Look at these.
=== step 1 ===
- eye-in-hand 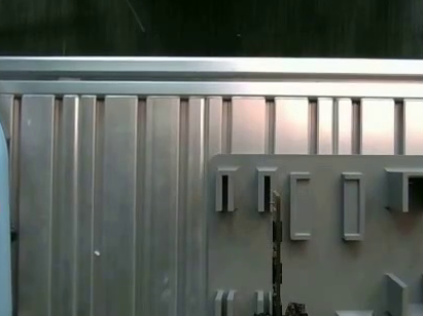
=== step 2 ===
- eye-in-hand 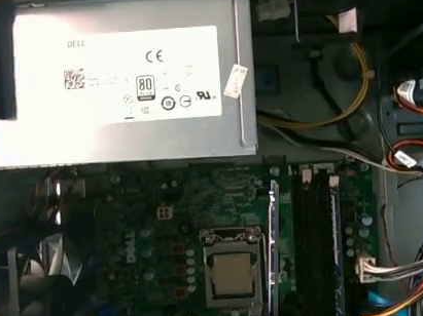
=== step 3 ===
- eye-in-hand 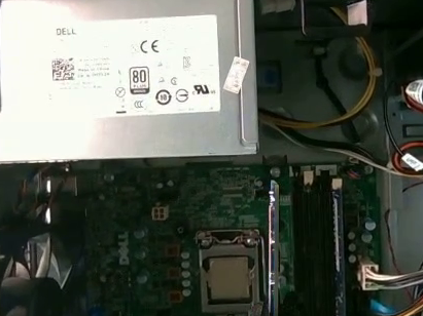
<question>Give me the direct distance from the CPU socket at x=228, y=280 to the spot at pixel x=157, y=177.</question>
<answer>3.8 in</answer>
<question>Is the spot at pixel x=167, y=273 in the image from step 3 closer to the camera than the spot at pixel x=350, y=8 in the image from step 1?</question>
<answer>Yes</answer>
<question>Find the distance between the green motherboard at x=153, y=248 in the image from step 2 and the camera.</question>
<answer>13.4 in</answer>
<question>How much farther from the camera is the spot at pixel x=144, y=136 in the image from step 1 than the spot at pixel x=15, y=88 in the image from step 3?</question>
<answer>7.8 in</answer>
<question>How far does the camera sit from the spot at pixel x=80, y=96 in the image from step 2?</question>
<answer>7.9 in</answer>
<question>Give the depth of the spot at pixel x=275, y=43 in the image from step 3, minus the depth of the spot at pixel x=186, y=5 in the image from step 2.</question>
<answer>5.2 in</answer>
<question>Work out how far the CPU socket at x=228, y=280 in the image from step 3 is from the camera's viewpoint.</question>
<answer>12.4 in</answer>
